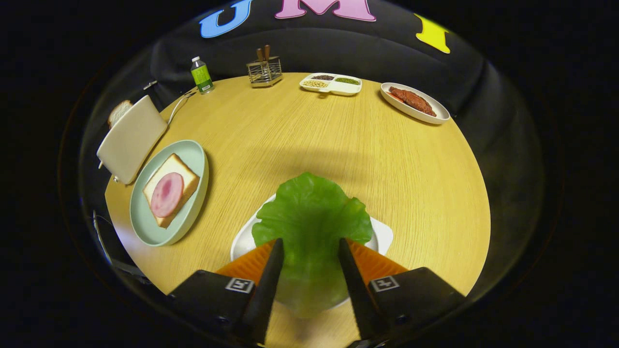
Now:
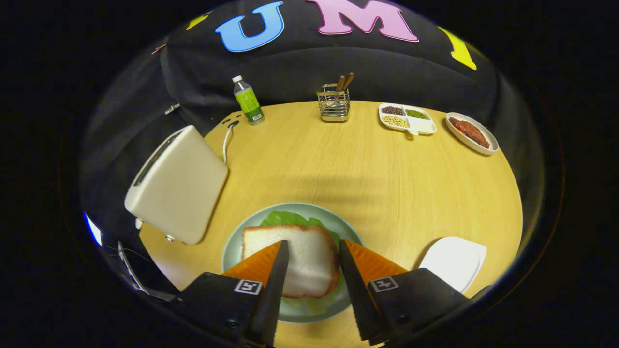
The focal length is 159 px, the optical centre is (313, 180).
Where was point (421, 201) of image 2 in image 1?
[289, 147]
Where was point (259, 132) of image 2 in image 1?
[203, 99]
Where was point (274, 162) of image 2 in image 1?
[196, 121]
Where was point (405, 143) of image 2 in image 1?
[311, 101]
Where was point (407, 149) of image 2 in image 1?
[310, 105]
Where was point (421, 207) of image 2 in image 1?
[285, 153]
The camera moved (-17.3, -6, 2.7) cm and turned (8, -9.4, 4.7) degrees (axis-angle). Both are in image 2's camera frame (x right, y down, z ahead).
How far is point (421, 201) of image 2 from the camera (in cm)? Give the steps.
In image 1: (289, 147)
Lens distortion: too large to triangulate
Estimated depth ~ 21.0 cm
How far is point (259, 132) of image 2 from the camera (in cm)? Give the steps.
In image 1: (203, 99)
Lens distortion: too large to triangulate
Estimated depth ~ 45.3 cm
